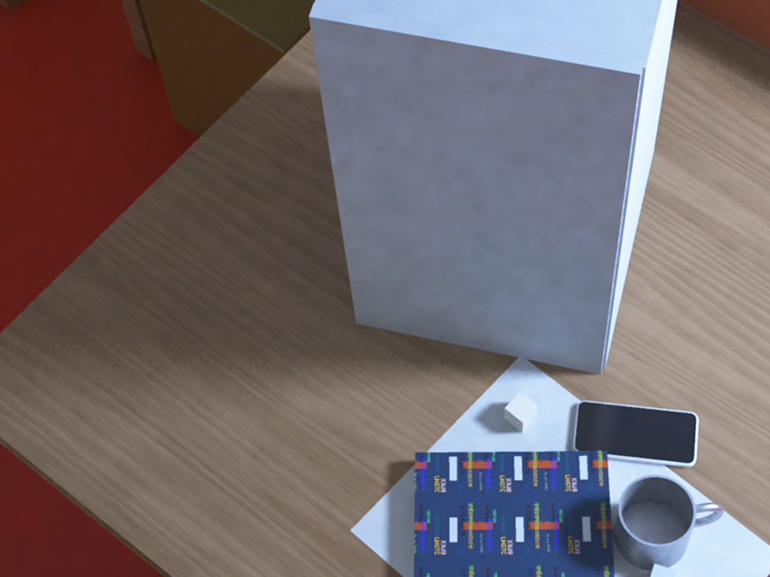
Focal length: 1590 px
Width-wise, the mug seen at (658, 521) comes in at 0.1 m.
